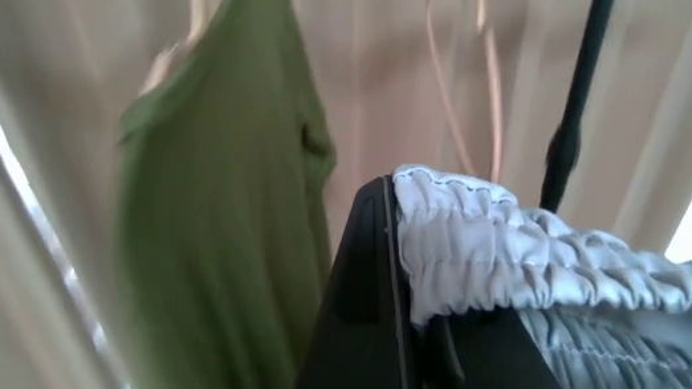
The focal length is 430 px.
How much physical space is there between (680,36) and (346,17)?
1.954 ft

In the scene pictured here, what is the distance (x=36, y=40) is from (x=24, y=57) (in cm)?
2.3

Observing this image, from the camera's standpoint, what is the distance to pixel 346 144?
0.64 m

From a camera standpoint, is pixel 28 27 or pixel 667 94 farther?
pixel 667 94

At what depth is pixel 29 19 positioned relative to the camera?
0.45 metres

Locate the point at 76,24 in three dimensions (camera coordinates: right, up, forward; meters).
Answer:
(-0.277, 0.175, 0.464)

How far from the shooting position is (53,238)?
0.57m

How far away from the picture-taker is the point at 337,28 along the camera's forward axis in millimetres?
551

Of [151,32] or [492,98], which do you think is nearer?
[151,32]

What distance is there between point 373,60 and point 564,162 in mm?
297

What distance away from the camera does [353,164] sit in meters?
0.65

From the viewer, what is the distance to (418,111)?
2.107ft

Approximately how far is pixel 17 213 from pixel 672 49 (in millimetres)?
1016

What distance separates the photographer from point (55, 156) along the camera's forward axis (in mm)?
518

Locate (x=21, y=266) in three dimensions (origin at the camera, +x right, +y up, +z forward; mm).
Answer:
(-418, -94, 573)

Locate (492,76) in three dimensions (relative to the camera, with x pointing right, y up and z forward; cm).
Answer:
(22.3, 18.0, 65.1)

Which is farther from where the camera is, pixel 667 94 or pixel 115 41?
pixel 667 94

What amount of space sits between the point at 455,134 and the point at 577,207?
1.154 feet

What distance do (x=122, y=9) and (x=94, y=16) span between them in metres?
0.03

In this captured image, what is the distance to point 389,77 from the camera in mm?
604

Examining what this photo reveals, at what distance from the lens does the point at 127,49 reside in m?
0.49
